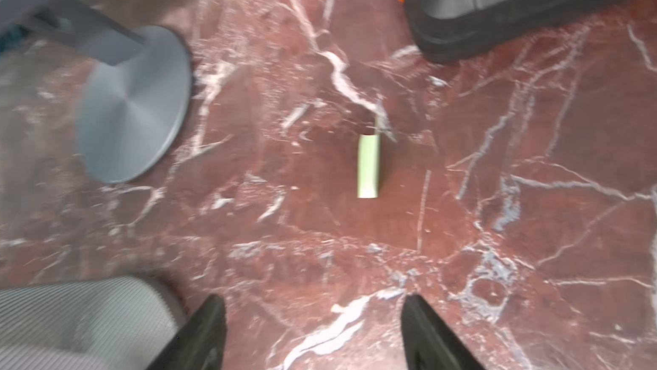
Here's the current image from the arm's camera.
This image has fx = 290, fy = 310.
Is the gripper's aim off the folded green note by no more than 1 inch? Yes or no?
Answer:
No
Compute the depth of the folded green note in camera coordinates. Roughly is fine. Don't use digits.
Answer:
Nine inches
